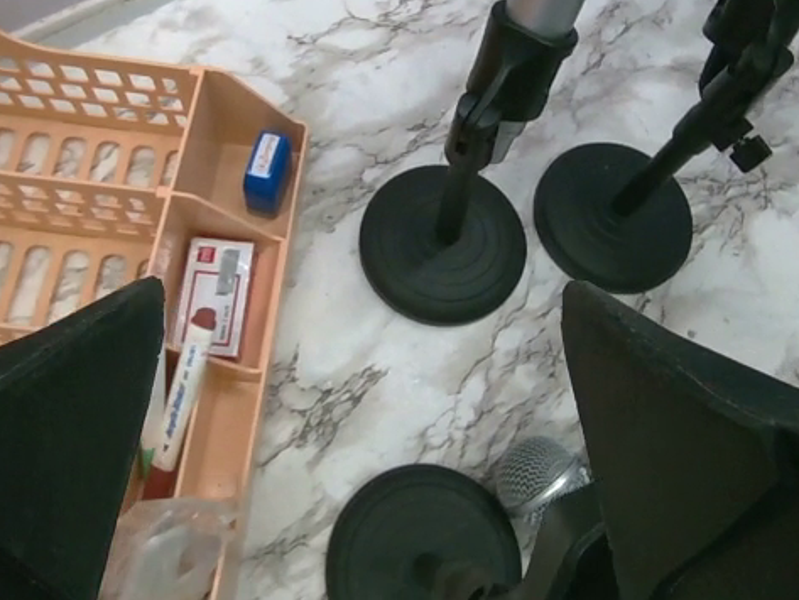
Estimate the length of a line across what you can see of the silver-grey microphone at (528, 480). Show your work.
Real size ≈ 4.7 cm
Opposite edges: (501, 503), (567, 449)
Apparent size = √((567 - 501)² + (503 - 449)²) = 85 px
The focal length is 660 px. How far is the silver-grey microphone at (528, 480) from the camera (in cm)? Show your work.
Distance from the camera = focal length × real size / apparent size = 660 × 4.7 / 85 = 36.5 cm
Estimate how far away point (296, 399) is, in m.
0.405
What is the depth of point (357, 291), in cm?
43.6
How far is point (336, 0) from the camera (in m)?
0.533
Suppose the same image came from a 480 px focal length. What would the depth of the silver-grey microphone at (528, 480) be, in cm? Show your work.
Distance from the camera = focal length × real size / apparent size = 480 × 4.7 / 85 = 26.5 cm
